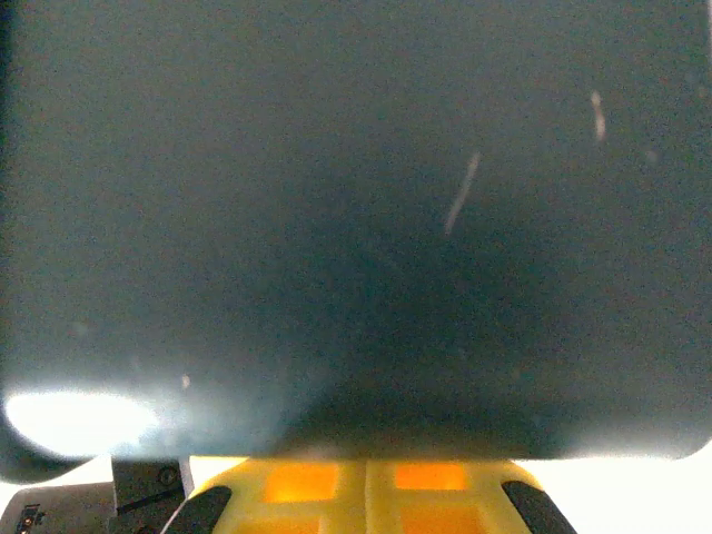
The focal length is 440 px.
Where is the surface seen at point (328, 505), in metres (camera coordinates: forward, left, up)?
(0.058, 0.004, -0.032)

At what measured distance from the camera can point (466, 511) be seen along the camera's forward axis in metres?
0.059

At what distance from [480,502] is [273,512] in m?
0.028

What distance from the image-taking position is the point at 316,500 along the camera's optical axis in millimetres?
60

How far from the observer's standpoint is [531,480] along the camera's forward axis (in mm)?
63

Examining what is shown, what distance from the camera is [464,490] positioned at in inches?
2.40

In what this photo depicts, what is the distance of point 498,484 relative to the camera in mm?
62

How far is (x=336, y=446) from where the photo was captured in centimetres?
7.4

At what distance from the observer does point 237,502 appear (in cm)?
5.9

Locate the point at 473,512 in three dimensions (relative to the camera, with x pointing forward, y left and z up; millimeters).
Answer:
(59, -16, -33)

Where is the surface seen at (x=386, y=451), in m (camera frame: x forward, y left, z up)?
(0.072, -0.005, -0.031)

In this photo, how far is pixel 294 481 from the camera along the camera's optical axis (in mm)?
69

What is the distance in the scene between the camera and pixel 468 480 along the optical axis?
0.211 feet
